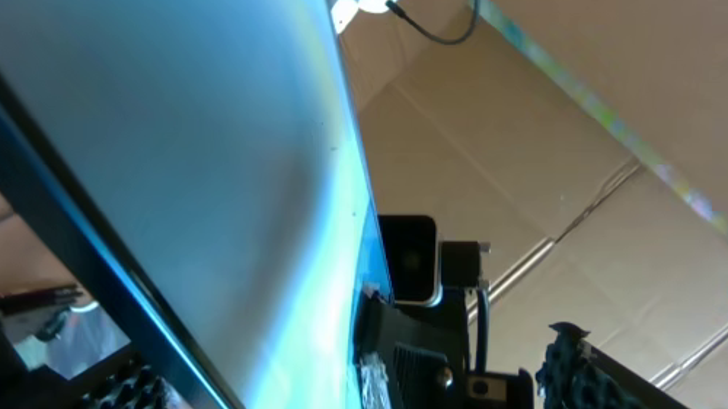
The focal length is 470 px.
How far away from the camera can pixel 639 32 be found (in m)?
0.617

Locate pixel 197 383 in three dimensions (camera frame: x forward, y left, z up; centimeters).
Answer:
(5.9, 2.1, -2.3)

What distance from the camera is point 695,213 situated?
0.899 metres

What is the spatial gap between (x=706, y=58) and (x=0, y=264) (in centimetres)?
80.3

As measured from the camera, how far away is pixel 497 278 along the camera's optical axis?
93.0 cm

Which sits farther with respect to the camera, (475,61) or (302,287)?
(475,61)

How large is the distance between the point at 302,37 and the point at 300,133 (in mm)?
17

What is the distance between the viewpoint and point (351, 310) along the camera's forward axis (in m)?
0.117

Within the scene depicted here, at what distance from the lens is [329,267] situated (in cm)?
10.0

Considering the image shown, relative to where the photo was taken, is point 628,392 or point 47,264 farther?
point 47,264

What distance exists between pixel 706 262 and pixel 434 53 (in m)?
0.641

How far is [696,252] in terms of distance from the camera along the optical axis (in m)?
0.899

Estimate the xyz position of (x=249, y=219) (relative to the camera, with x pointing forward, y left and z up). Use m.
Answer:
(0.069, 0.017, -0.002)

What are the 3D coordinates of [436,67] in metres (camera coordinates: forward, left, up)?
(0.948, -0.143, 0.274)

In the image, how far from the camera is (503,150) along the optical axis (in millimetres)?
931

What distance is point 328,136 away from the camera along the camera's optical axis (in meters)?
0.094

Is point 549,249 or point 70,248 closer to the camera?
point 70,248

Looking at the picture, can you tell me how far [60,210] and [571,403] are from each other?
8.5 cm

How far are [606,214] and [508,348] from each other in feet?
1.030

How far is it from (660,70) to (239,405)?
0.741m

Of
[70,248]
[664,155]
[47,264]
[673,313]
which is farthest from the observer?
[673,313]

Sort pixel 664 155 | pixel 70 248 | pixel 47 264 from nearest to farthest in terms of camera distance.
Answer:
pixel 70 248, pixel 47 264, pixel 664 155

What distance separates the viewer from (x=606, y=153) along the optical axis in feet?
2.999
